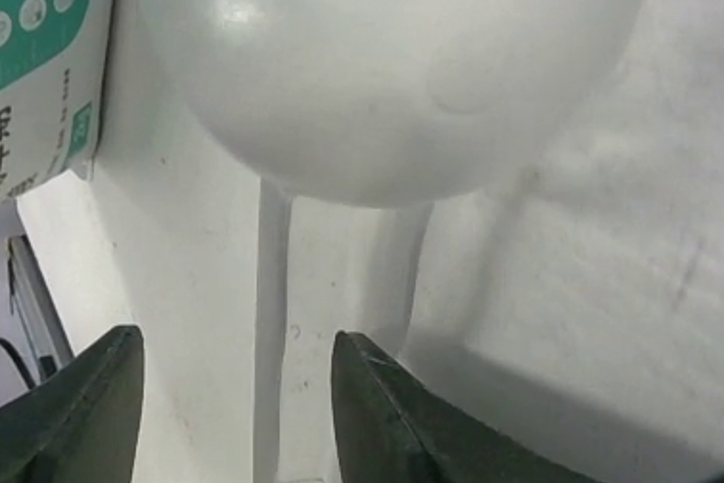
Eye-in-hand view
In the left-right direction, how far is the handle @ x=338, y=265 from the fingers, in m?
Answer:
Estimate: 0.022 meters to the right.
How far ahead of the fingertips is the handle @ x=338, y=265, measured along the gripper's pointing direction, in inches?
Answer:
1.1 inches.
